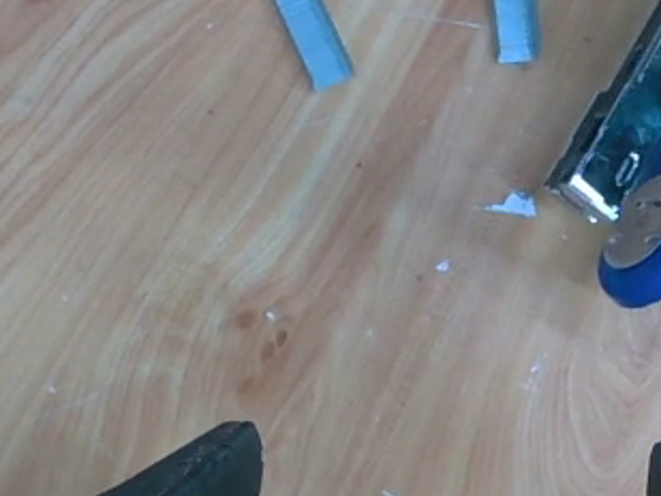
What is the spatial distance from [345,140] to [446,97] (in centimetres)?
3.2

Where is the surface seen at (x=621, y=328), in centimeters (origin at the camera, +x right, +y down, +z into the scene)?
(8.6, 2.3, 23.7)

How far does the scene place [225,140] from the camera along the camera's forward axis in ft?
0.826

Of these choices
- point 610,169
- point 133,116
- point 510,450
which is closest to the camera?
point 610,169

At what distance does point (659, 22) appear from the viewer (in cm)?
20.9

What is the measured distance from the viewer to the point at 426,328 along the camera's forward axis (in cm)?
24.0

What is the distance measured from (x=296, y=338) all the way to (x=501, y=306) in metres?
0.060

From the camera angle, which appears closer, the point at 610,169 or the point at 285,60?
the point at 610,169

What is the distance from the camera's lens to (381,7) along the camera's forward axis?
0.842 ft

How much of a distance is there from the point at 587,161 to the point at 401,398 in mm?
84

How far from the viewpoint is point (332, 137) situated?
0.822ft

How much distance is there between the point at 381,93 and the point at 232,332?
0.082 meters

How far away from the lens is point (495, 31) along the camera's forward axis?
254mm

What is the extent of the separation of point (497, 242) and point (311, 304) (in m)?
0.057

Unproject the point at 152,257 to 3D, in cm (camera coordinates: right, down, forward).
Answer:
(-4.9, 0.3, 24.7)

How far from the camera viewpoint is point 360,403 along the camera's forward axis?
0.778 feet

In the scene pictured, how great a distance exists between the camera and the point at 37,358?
9.58 inches

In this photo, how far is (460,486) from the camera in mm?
232

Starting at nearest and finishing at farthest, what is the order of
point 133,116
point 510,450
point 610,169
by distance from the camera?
point 610,169 < point 510,450 < point 133,116

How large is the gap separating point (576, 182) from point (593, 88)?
58 mm

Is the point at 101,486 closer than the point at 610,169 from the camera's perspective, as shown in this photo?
No

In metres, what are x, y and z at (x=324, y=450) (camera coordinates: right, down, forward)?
(-0.002, 0.057, 0.235)
